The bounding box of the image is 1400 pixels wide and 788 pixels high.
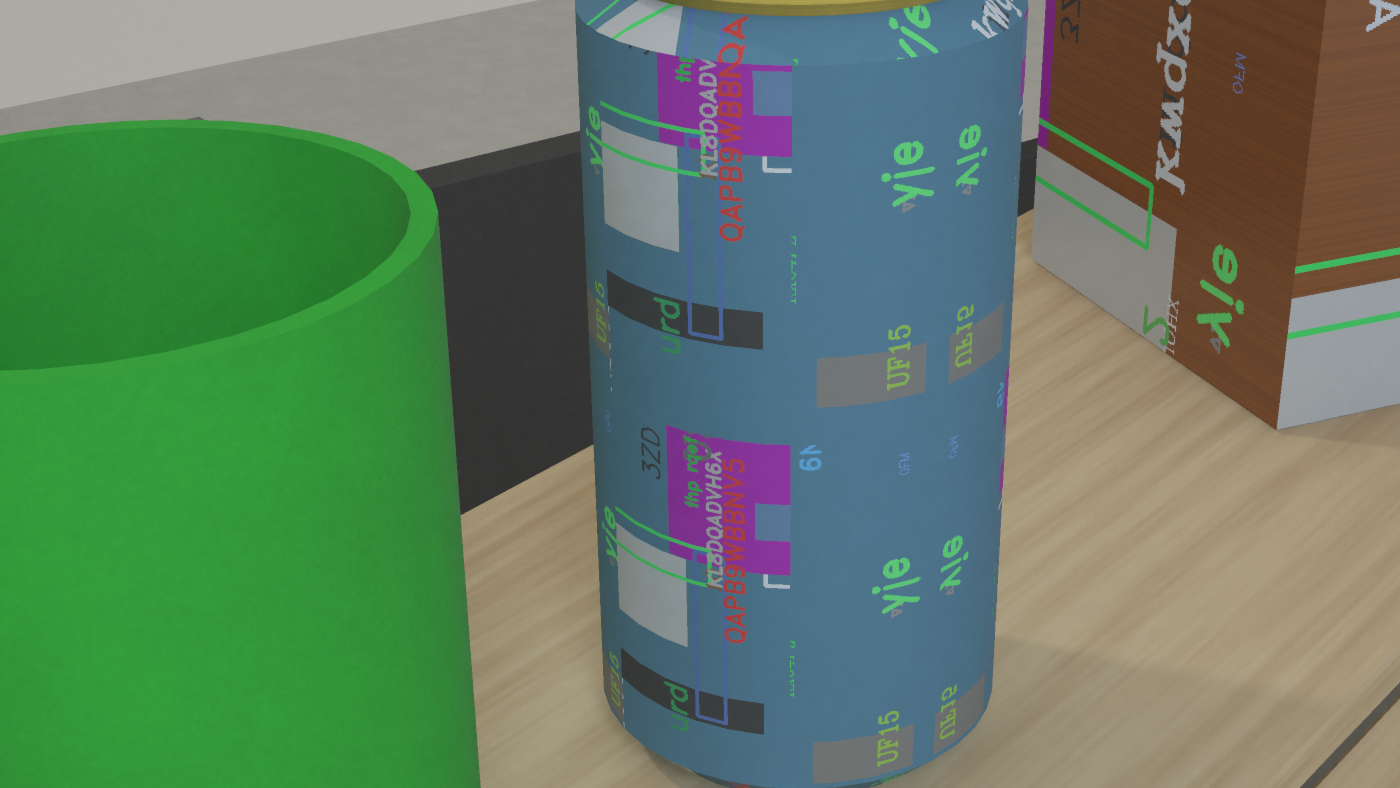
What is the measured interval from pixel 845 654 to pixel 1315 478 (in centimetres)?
14.5

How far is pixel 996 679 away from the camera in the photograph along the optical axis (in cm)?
34.8

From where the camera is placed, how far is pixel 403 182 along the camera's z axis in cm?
24.5

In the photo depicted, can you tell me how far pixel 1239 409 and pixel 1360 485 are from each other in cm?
3.6

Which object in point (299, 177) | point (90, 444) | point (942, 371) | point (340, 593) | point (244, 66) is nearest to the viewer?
point (90, 444)

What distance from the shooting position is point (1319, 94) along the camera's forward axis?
0.39 m

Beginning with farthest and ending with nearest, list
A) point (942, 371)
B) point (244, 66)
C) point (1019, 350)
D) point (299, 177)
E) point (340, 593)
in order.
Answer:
point (244, 66) > point (1019, 350) > point (942, 371) > point (299, 177) > point (340, 593)

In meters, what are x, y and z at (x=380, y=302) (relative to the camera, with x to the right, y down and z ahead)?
(-0.033, -0.009, 0.218)

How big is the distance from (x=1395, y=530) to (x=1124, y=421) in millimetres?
61

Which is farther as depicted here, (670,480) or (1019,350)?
(1019,350)

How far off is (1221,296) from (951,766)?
149 millimetres

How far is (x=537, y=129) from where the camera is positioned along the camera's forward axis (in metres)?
4.58

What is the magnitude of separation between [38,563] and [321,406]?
0.03m

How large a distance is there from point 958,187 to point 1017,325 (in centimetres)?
19.9

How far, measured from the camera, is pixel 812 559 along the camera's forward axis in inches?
11.61

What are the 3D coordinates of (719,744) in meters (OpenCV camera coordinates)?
(0.003, 0.051, 0.312)

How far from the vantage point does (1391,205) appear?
412 millimetres

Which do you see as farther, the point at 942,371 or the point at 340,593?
the point at 942,371

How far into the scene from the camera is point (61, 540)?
0.21 metres

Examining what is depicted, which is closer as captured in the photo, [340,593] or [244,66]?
[340,593]

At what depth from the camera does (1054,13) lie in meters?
0.48

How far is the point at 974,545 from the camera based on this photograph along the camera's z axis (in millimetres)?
308

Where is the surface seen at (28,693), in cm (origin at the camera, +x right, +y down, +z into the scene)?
(-6.7, 3.0, 21.3)
